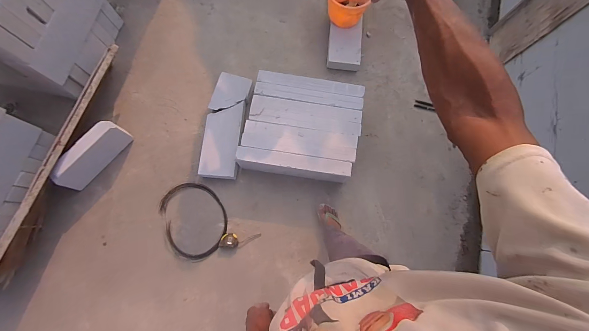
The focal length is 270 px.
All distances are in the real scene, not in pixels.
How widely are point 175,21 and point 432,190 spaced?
1.849 m

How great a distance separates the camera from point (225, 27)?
171.1cm

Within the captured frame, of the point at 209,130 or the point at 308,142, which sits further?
the point at 209,130

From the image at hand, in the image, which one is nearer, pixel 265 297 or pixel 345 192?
pixel 265 297

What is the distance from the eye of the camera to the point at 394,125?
5.164 ft

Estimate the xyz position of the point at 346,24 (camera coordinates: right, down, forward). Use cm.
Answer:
(31.1, -84.4, 160.4)

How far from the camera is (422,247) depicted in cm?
145.2

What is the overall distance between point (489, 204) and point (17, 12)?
1.776m

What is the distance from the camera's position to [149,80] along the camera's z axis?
1.633 m

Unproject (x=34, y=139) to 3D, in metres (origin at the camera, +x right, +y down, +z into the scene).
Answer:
(-1.278, -0.128, 1.320)

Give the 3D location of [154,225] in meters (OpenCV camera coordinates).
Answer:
(-0.754, 0.326, 1.446)

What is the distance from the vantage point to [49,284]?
1.383m

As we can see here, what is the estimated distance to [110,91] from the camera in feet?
5.267

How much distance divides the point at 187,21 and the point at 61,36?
66.4 cm

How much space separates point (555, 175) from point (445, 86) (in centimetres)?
15.8

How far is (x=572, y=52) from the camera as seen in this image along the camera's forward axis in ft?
3.738

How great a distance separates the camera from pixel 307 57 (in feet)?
5.659

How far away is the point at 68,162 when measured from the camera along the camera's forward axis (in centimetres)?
132.7

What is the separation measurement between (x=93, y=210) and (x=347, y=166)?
1.384 metres

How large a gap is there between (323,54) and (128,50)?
121.2cm
